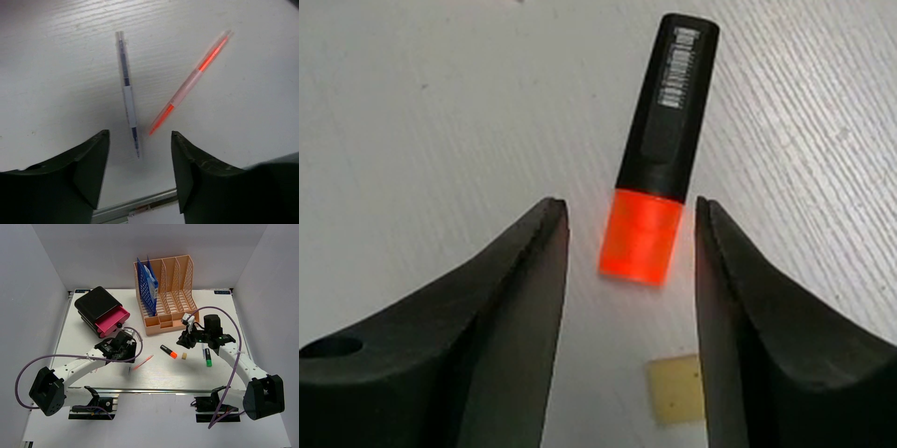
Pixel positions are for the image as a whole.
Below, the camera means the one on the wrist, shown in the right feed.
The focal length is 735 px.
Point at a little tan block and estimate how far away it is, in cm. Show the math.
Position in the image: (675, 389)
Edges: (671, 357), (679, 424)
Apparent size = √((679 - 671)² + (424 - 357)²) = 67 px
Real size ≈ 2.4 cm
Depth = focal length × real size / apparent size = 735 × 2.4 / 67 = 26.3 cm
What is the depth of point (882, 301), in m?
0.28
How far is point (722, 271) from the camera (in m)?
0.10
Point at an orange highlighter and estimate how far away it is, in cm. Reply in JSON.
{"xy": [660, 144], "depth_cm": 27.8}
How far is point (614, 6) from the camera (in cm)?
30.4
